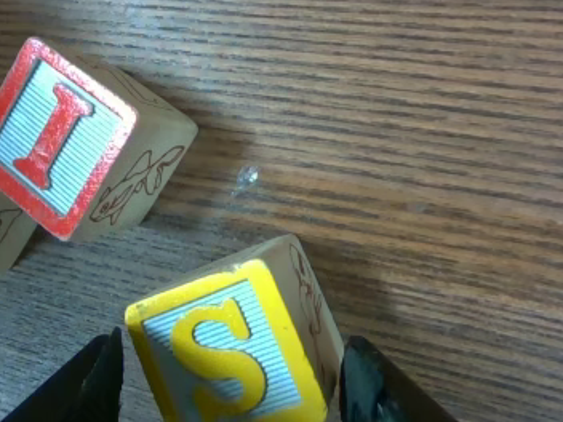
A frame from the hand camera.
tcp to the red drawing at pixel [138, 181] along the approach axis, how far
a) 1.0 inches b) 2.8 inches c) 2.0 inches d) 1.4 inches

a)

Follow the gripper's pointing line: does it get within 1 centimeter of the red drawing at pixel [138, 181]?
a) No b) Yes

a)

